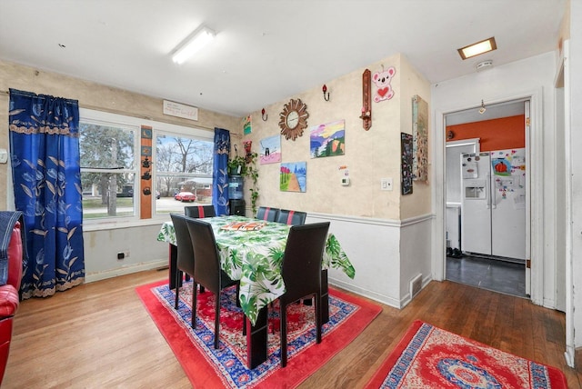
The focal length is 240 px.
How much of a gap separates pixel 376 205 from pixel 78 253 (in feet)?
11.4

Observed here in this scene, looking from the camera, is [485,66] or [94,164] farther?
[94,164]

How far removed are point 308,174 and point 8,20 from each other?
3043 millimetres

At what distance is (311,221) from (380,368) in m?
1.85

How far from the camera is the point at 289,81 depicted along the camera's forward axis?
3.04 m

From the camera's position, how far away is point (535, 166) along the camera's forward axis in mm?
2424

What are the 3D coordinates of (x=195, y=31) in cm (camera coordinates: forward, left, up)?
(204, 81, 139)

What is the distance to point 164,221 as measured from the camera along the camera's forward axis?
11.9 feet

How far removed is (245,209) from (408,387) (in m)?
3.52

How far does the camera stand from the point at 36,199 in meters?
2.60

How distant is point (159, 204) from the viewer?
12.1 ft

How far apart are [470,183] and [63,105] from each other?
5.91m

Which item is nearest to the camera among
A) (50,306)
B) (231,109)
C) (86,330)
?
(86,330)

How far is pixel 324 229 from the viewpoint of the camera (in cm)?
172

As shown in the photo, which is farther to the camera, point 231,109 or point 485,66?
point 231,109

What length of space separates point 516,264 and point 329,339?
3649mm

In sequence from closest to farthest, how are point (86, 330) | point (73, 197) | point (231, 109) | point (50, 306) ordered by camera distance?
1. point (86, 330)
2. point (50, 306)
3. point (73, 197)
4. point (231, 109)

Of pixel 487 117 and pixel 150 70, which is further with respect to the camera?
pixel 487 117

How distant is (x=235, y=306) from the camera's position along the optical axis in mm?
2332

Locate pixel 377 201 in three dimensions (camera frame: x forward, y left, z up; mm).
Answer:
(2527, -912, -72)

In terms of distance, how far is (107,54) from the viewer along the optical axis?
239cm

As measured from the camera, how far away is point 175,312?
7.33ft

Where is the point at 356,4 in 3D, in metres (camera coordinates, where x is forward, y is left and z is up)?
(1.76, -0.47, 1.38)
